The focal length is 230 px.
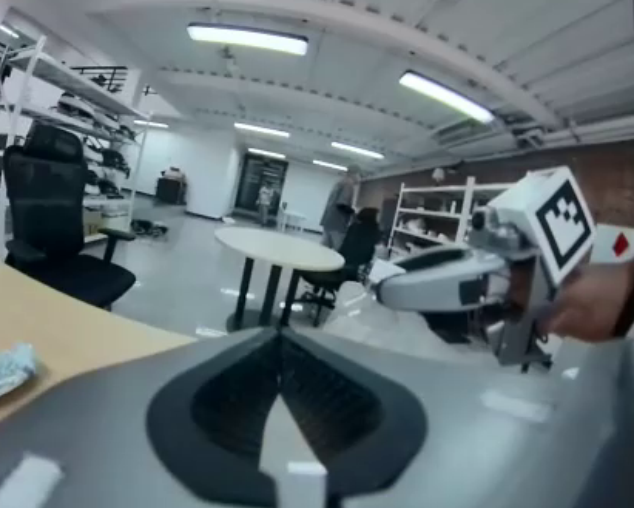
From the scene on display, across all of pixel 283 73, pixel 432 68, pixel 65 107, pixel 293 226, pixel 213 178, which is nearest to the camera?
pixel 65 107

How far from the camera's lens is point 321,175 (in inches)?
196.94

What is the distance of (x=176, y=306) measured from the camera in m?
1.64

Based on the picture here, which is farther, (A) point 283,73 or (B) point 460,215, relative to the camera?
(B) point 460,215

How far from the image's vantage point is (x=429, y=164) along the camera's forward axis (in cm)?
452.8

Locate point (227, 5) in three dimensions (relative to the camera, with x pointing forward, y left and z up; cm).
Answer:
(110.1, 61.1, 194.4)

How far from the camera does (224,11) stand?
132.2cm

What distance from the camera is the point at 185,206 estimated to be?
15.079 feet

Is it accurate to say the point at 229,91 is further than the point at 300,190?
No

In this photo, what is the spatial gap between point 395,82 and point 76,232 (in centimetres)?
337.9

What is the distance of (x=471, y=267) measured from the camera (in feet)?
0.54

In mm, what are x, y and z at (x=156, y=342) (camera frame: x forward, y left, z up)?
(374, 298, -182)

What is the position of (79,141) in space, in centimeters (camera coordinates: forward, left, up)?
(69.7, 118.2, 53.7)

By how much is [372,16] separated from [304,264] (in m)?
2.02

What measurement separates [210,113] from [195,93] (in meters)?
0.75

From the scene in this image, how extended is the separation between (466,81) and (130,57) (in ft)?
13.46

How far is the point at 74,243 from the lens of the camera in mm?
812

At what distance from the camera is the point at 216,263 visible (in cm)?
286.3

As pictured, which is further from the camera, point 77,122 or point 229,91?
point 229,91

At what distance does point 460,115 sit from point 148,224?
5031 millimetres

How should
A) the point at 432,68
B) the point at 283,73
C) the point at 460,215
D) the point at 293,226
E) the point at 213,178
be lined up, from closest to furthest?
the point at 432,68, the point at 283,73, the point at 460,215, the point at 213,178, the point at 293,226

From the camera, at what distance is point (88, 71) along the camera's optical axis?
3.08 metres

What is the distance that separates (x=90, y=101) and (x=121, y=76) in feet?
13.34
